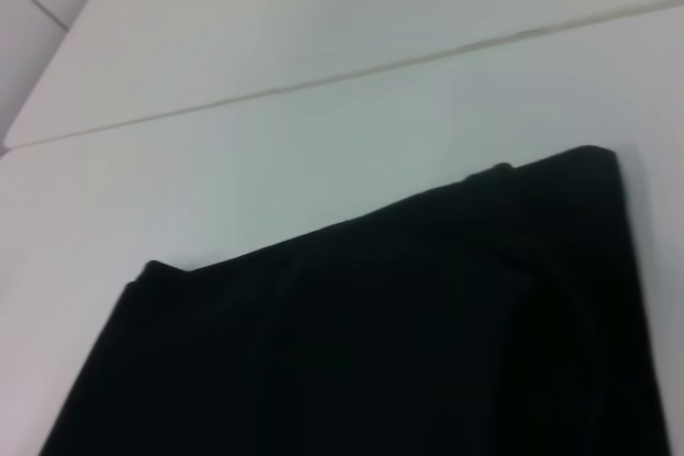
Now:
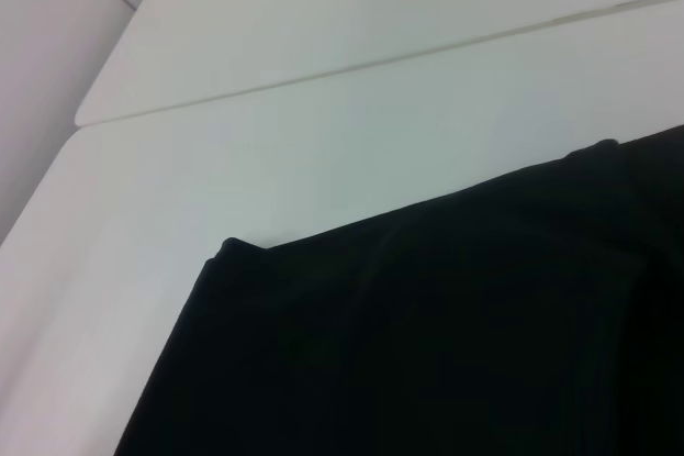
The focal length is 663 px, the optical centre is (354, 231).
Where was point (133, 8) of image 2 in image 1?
[65, 28]
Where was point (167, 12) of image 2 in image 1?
[99, 33]
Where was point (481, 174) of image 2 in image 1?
[390, 196]
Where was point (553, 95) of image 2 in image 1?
[458, 119]
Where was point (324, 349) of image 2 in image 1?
[236, 373]
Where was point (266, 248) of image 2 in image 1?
[188, 271]
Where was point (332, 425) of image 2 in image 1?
[240, 449]
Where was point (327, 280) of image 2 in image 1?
[243, 303]
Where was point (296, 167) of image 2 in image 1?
[219, 189]
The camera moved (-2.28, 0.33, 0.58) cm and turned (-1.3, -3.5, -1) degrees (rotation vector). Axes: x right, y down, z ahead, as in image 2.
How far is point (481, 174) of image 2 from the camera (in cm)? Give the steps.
In image 1: (390, 196)
Lens distortion: small
Corrected for the turn = (390, 196) rotated by (1.3, 3.5, 1) degrees = (432, 182)
Shift in x = 432 - 481 = -49 px
Pixels from centre = 432 - 354 = 78 px
Depth = (focal length * move right - pixels from centre * move ahead) / shift = (663 * (-2.28) - 78 * 0.58) / (-49) = (-1511.64 - 45.24) / (-49) = -1556.88 / (-49) = 31.8 cm
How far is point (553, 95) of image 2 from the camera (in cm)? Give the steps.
In image 1: (458, 119)
Lens distortion: small
Corrected for the turn = (458, 119) rotated by (1.3, 3.5, 1) degrees = (503, 104)
Shift in x = 503 - 553 = -50 px
Pixels from centre = 503 - 354 = 149 px
Depth = (focal length * move right - pixels from centre * move ahead) / shift = (663 * (-2.28) - 149 * 0.58) / (-50) = (-1511.64 - 86.42) / (-50) = -1598.06 / (-50) = 32.0 cm
